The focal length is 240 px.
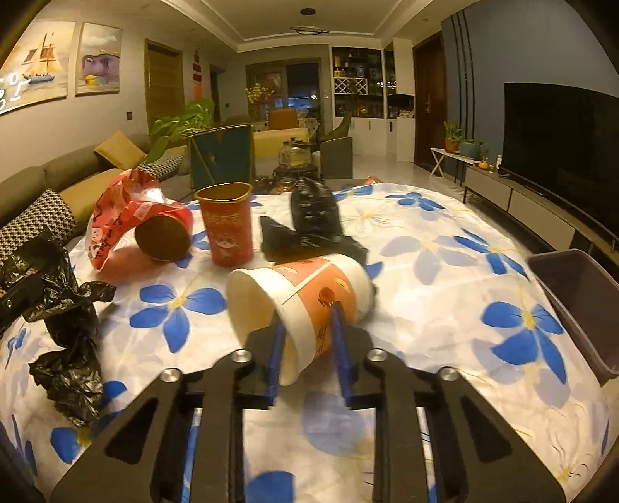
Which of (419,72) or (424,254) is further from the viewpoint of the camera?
(419,72)

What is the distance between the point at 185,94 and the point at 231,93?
5.715 feet

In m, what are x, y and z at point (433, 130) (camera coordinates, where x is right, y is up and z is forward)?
(1.923, 1.895, 2.985)

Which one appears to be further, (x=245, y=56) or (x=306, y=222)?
(x=245, y=56)

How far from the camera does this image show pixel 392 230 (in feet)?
0.875

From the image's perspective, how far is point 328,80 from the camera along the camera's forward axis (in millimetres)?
3797

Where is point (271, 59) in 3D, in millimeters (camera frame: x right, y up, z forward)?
(-738, 3891, 3573)

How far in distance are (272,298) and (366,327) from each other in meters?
0.090

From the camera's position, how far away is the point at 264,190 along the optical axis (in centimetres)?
85.1

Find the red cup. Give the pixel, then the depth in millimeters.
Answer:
[228, 224], 225 millimeters

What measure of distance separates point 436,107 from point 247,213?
3.830 meters

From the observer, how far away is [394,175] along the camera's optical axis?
9.342ft

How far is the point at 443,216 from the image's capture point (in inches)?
11.40

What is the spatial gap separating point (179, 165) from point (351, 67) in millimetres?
3916

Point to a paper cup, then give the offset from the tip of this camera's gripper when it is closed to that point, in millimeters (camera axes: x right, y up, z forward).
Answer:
[298,302], offset (-6, 14, -23)

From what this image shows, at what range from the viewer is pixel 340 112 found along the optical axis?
161.45 inches

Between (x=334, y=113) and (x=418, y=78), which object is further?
(x=334, y=113)

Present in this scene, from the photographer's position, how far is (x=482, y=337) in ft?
0.413

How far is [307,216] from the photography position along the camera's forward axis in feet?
0.609

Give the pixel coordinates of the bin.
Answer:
[580,302]
